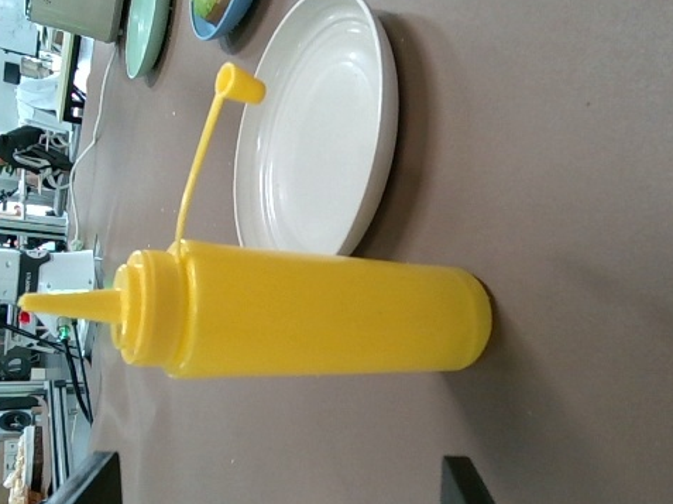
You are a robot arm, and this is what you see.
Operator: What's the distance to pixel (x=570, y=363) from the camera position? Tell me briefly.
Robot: Looking through the camera, pixel (x=570, y=363) is about 20.3 centimetres away.
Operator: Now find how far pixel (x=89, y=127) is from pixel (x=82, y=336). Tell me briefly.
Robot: The Euclidean distance from pixel (x=82, y=336) to pixel (x=89, y=127) measures 61.6 centimetres.
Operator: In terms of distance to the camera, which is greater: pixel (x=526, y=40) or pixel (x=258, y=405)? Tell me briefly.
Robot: Depth comparison of pixel (x=526, y=40) and pixel (x=258, y=405): the farther is pixel (x=258, y=405).
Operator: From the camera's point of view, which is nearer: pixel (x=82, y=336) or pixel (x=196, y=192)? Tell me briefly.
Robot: Looking at pixel (x=82, y=336) and pixel (x=196, y=192), the camera sits closer to pixel (x=196, y=192).
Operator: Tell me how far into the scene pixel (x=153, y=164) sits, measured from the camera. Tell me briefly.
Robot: Measured from the camera, pixel (x=153, y=164) is 80.2 centimetres away.
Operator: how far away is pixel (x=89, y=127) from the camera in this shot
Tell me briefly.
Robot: The distance from the camera to pixel (x=89, y=127) is 144.7 centimetres.
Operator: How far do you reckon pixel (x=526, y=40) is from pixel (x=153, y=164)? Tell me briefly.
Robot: The actual distance between pixel (x=526, y=40) and pixel (x=153, y=164) is close to 66.6 centimetres.
